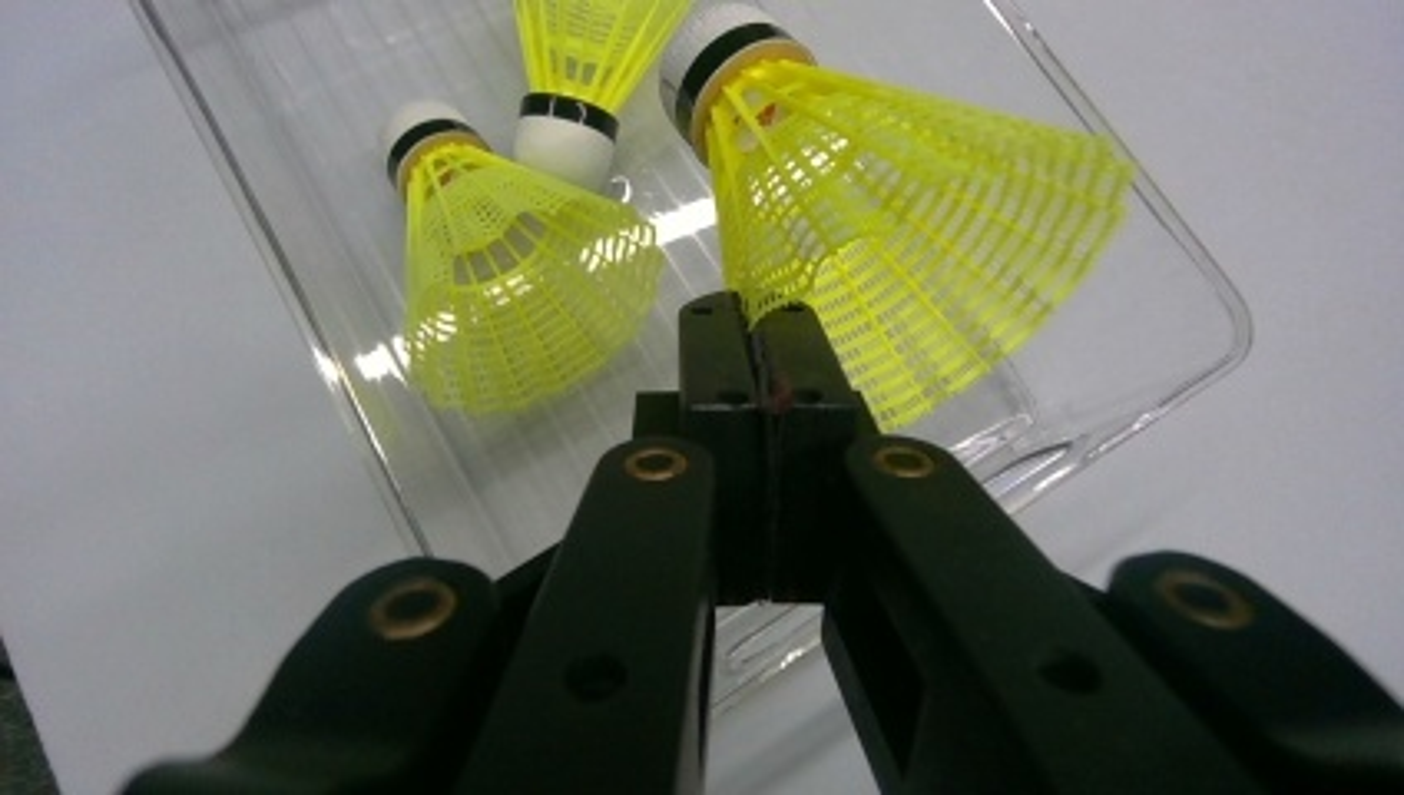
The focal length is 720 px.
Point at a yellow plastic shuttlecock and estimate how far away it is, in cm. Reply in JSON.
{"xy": [518, 250], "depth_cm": 19.6}
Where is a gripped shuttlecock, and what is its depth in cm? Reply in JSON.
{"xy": [591, 41], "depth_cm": 18.7}
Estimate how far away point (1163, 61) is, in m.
0.25
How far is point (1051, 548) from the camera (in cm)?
20.4
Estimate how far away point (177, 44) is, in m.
0.21
